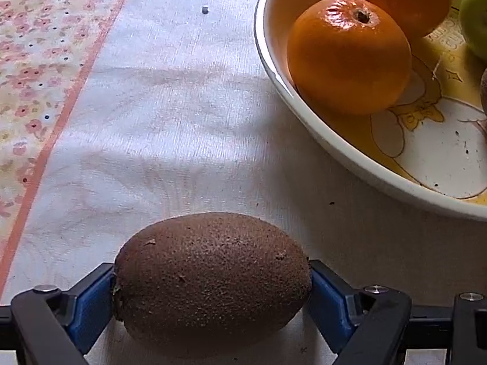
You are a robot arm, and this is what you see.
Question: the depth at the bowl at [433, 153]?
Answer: Approximately 18.6 cm.

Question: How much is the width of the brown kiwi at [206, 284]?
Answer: About 5.9 cm, judging by the image.

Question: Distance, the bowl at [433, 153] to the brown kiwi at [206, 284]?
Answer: About 13.2 cm.

